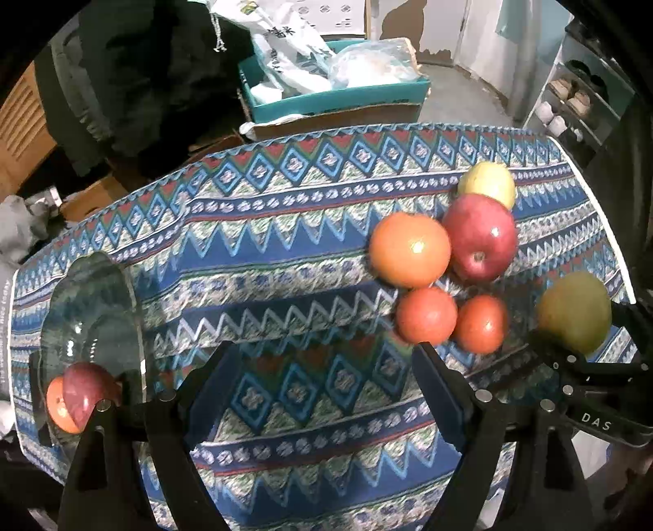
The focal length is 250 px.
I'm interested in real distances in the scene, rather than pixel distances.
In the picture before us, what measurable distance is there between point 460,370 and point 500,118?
143.8cm

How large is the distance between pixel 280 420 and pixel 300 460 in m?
0.034

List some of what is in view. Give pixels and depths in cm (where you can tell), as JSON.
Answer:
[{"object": "clear glass bowl", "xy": [135, 311]}, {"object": "blue patterned tablecloth", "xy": [286, 253], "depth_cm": 21.0}, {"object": "mango", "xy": [576, 313]}, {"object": "orange fruit", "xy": [59, 410]}]

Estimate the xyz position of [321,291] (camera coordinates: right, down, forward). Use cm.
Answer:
(-0.2, 1.2, 20.1)

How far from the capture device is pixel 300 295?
0.647 feet

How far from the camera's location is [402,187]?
0.241 meters

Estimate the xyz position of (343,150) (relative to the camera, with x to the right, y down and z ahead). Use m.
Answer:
(0.020, -0.133, 0.244)

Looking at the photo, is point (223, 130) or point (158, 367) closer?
point (158, 367)

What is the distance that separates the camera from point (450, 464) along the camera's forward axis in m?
0.137

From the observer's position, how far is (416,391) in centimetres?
17.3

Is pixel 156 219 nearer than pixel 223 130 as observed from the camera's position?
Yes

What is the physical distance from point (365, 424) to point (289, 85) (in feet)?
1.732

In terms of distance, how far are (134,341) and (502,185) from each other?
37.9 cm

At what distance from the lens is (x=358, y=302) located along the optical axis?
0.200 m

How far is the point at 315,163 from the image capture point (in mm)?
241

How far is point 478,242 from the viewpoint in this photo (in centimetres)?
16.1

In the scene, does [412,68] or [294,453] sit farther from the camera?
[412,68]

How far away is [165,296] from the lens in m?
0.198
